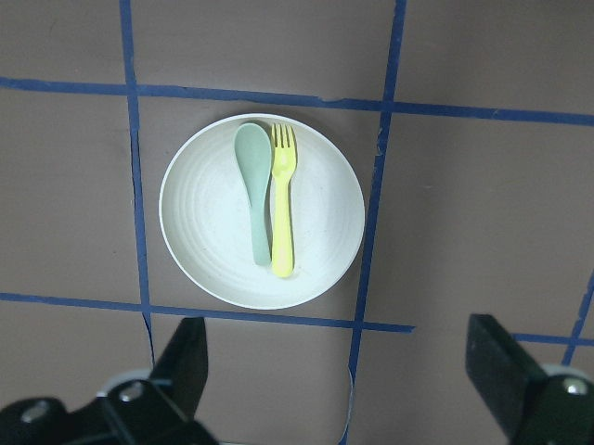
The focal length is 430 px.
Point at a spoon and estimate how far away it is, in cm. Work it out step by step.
Pixel: (252, 143)
Endpoints: (249, 122), (269, 263)
Apparent span = √((269 - 249)² + (263 - 122)²) = 142 px
Actual span ≈ 14.4 cm
Depth = focal length · actual span / apparent span = 430 · 14.4 / 142 = 43.6 cm
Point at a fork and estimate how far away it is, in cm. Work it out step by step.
Pixel: (283, 136)
Endpoints: (284, 124), (284, 276)
Apparent span = 276 - 124 = 152 px
Actual span ≈ 15.5 cm
Depth = focal length · actual span / apparent span = 430 · 15.5 / 152 = 43.8 cm
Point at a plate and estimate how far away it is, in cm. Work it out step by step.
Pixel: (202, 198)
Endpoints: (159, 211), (364, 211)
Apparent span = 364 - 159 = 205 px
Actual span ≈ 20.2 cm
Depth = focal length · actual span / apparent span = 430 · 20.2 / 205 = 42.4 cm
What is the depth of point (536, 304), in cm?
46.4
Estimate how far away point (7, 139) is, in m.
0.427
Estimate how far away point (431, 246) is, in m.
0.448
